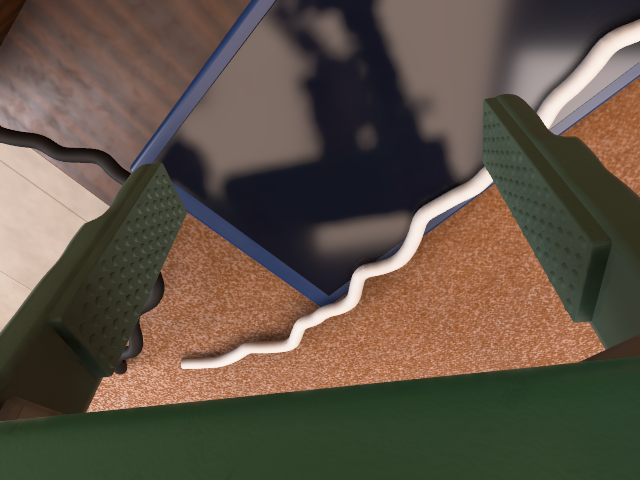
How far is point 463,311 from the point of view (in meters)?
0.544

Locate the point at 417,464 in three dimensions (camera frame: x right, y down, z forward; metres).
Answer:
(0.009, 0.021, 0.041)

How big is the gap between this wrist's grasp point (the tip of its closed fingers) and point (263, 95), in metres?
0.269

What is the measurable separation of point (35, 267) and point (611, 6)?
5.818ft

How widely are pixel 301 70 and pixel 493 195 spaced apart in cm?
23.4

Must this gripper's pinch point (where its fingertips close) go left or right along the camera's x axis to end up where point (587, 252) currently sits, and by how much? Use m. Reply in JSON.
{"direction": "right", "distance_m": 0.048}

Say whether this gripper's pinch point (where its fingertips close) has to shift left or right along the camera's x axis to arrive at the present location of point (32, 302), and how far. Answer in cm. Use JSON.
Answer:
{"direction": "left", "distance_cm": 6.5}

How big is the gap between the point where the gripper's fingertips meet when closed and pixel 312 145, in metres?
0.276

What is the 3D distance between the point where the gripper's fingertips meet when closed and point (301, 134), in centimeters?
27.3

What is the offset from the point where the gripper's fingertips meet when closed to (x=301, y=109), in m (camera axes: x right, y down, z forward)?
(-0.017, -0.093, 0.248)

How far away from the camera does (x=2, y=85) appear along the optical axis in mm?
724

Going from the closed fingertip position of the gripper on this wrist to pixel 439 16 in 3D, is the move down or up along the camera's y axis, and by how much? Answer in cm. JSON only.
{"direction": "up", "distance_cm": 15.3}

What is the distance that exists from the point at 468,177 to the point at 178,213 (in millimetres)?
338

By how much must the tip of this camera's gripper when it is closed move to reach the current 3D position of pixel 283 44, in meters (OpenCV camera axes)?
(-0.031, -0.139, 0.217)

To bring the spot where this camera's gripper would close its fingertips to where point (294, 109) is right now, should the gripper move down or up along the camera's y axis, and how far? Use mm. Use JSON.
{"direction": "up", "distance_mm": 93}

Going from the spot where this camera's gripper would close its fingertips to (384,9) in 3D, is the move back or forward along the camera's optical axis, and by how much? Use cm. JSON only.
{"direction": "forward", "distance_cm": 19.8}

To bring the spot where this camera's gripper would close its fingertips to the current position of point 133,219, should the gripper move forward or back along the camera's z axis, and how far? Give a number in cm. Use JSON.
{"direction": "back", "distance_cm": 2.0}

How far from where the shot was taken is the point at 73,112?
0.745 meters

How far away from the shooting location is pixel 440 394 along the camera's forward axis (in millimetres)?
46

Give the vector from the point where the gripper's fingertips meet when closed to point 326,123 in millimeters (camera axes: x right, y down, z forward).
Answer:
(6, -82, 254)
